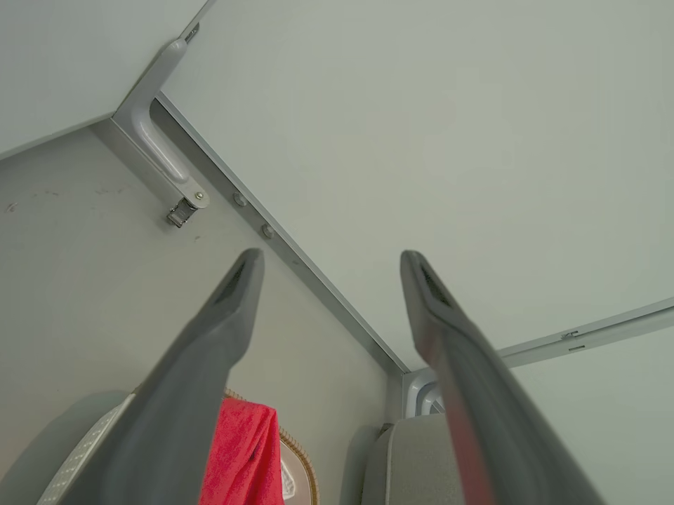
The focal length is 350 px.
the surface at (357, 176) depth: 658 mm
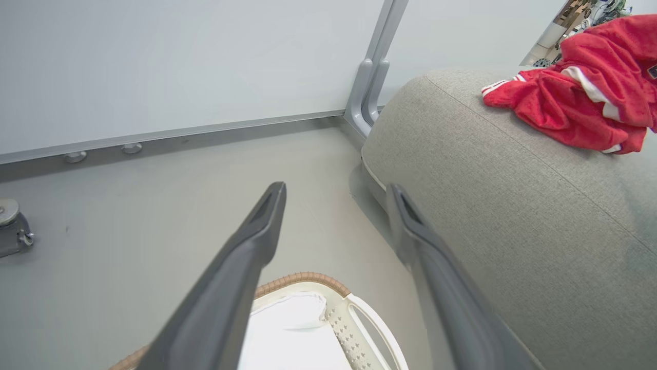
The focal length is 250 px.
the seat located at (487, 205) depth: 358 mm
